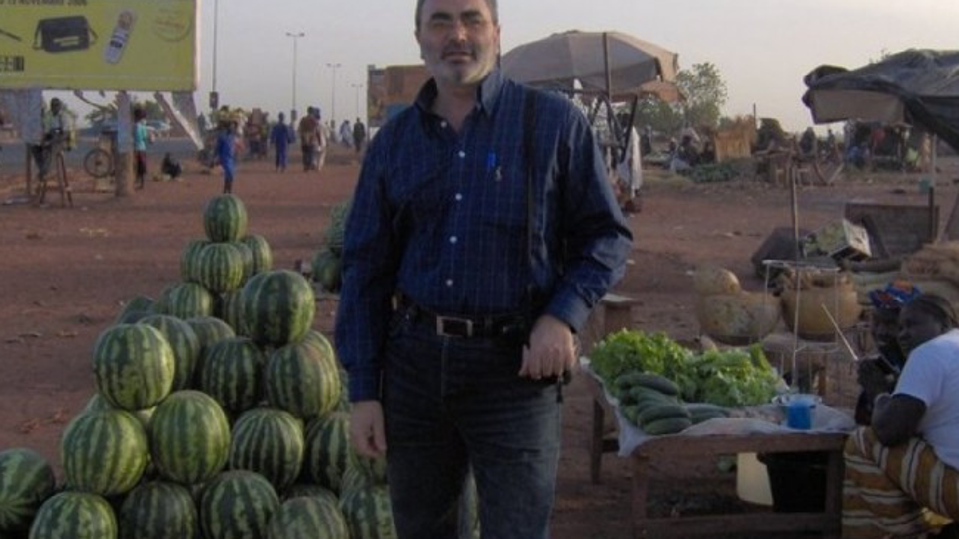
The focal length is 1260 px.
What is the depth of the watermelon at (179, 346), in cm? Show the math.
Edges: (157, 314), (191, 387)
Actual size ≈ 35.3 cm
Apparent size = √((191 − 157)² + (387 − 314)²) = 81 px
Distance from the camera = focal length × actual size ÷ apparent size = 1260 × 35.3 ÷ 81 = 549.1 cm
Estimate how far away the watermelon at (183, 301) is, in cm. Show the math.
Edges: (158, 301), (215, 301)
Actual size ≈ 33.8 cm
Apparent size = 215 − 158 = 57 px
Distance from the camera = focal length × actual size ÷ apparent size = 1260 × 33.8 ÷ 57 = 747.2 cm
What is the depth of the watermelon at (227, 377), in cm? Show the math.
Edges: (232, 337), (232, 418)
Actual size ≈ 35.2 cm
Apparent size = 418 − 337 = 81 px
Distance from the camera = focal length × actual size ÷ apparent size = 1260 × 35.2 ÷ 81 = 547.6 cm
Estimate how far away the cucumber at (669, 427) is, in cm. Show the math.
Edges: (642, 428), (691, 423)
Actual size ≈ 22.9 cm
Apparent size = √((691 − 642)² + (428 − 423)²) = 49 px
Distance from the camera = focal length × actual size ÷ apparent size = 1260 × 22.9 ÷ 49 = 588.9 cm
